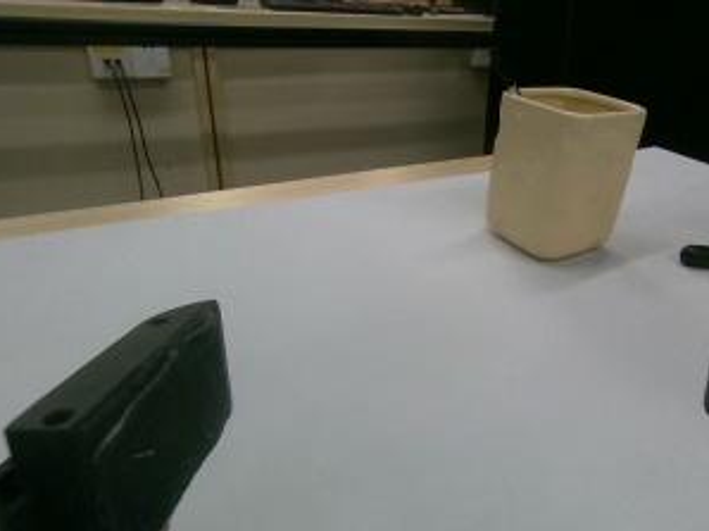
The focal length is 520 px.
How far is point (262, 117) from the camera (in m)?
1.49
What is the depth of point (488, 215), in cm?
40.9
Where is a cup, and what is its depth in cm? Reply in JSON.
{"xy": [569, 136], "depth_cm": 33.2}
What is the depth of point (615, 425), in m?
0.25
